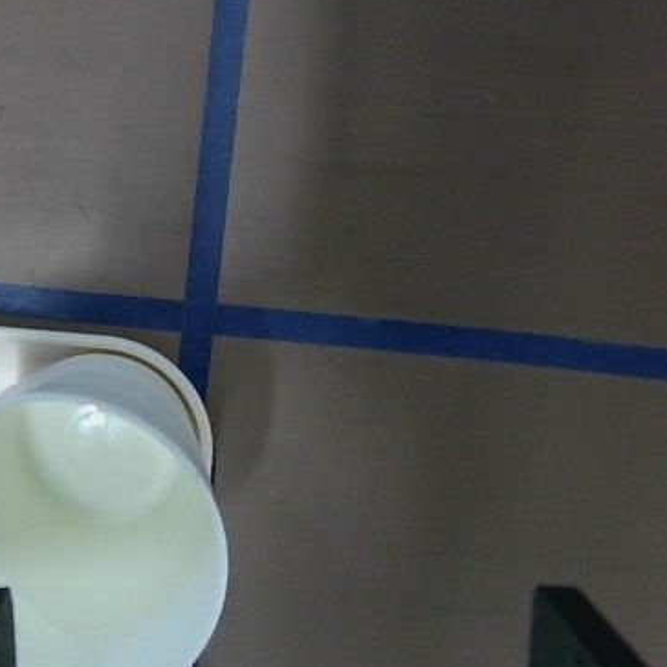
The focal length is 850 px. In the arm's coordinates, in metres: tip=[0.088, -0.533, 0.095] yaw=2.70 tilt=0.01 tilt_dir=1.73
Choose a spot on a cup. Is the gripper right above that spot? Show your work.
Cup: pixel (61, 493)
Going straight down, the gripper lands at: (255, 438)
Error right in the image: about -0.063 m
Error up in the image: about -0.017 m
Image right, in the arm's axes = (cos(yaw), sin(yaw)) = (cos(2.70), sin(2.70)) = (-0.904, 0.427)
Image up, in the arm's axes = (-sin(yaw), cos(yaw)) = (-0.427, -0.904)
Move = error right * image right + error up * image up = -0.063 * (-0.904, 0.427) + (-0.017) * (-0.427, -0.904) = (0.064, -0.012) m
Goal = tip + move = (0.088, -0.533) + (0.064, -0.012) = (0.152, -0.545) m
Distance to move = sqrt(0.064^2 + (-0.012)^2) = 0.065 m
Lined up (within 0.02 m)? 0.065 >= 0.02, so no
